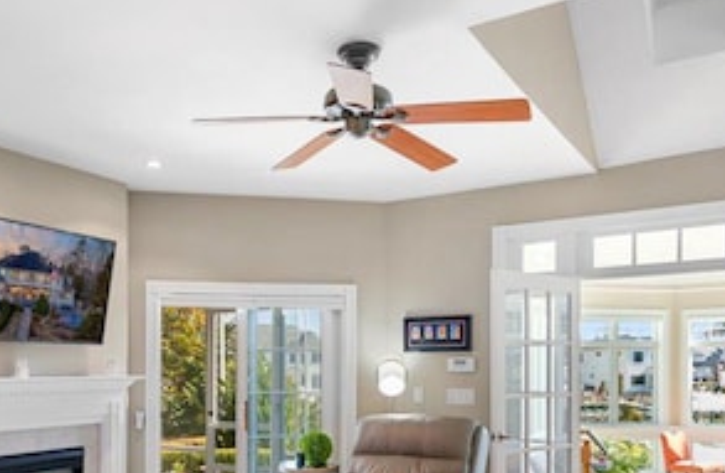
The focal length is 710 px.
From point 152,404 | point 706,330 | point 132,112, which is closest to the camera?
point 132,112

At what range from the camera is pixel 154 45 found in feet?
10.1

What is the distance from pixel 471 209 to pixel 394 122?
266 centimetres

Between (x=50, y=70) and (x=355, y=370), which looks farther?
(x=355, y=370)

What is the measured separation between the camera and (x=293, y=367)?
566 cm

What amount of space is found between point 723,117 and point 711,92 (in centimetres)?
23

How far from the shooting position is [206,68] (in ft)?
10.9

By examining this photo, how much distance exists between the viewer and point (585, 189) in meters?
5.17

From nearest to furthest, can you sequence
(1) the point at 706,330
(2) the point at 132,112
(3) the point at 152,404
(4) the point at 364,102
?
(4) the point at 364,102 < (2) the point at 132,112 < (3) the point at 152,404 < (1) the point at 706,330

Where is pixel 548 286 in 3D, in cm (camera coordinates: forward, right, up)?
(499, 124, -37)

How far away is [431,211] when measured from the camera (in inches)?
226

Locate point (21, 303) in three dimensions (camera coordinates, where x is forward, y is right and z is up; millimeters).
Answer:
(4173, -2118, -412)

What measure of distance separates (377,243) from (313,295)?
27.1 inches

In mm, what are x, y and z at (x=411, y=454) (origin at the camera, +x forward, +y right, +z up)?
(4809, 334, -1521)

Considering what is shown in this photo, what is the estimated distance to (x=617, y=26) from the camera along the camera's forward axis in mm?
4124

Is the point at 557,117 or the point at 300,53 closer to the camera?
the point at 300,53

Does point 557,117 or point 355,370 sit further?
point 355,370

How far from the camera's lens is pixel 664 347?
28.4 feet

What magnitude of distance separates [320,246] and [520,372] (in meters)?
1.88

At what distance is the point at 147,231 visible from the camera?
5.34 metres

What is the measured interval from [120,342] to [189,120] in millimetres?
1940

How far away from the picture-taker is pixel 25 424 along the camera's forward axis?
4.08 metres

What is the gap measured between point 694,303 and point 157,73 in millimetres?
7311
